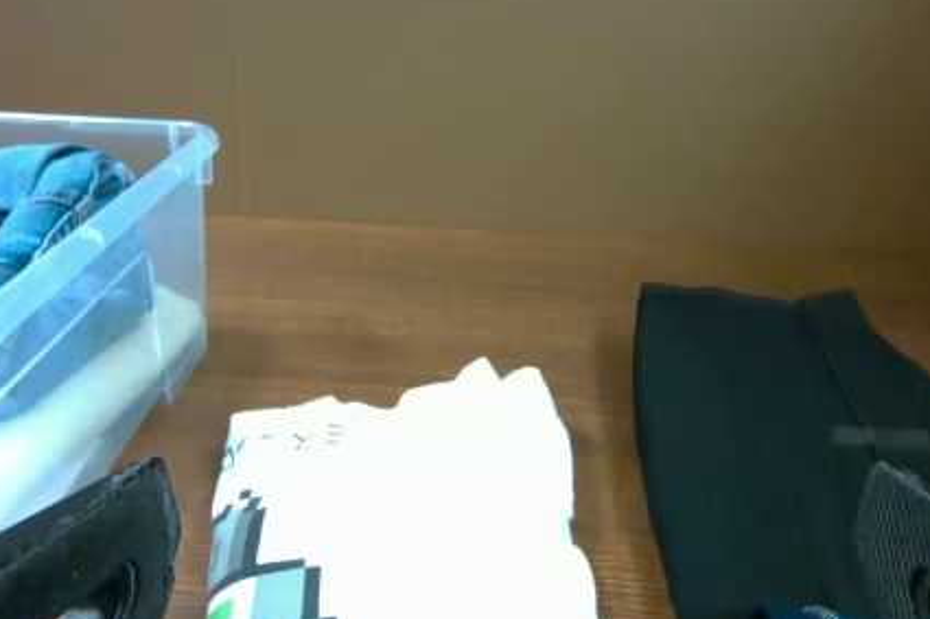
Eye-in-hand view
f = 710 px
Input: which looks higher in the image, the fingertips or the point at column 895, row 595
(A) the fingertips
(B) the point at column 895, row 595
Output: (A)
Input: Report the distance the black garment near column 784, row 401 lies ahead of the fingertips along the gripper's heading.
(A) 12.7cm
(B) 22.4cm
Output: (B)
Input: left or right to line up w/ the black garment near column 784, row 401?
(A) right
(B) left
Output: (A)
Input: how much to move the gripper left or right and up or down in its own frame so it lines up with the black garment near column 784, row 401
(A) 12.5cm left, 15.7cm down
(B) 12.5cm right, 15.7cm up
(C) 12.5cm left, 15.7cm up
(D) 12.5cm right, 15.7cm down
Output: (D)
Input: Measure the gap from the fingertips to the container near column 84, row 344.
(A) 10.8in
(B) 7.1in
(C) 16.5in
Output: (A)
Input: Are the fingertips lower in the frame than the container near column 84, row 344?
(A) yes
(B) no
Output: (A)
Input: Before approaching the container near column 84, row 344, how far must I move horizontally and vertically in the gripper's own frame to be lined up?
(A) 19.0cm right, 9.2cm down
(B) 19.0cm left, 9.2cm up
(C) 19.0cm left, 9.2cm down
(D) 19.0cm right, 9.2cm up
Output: (C)
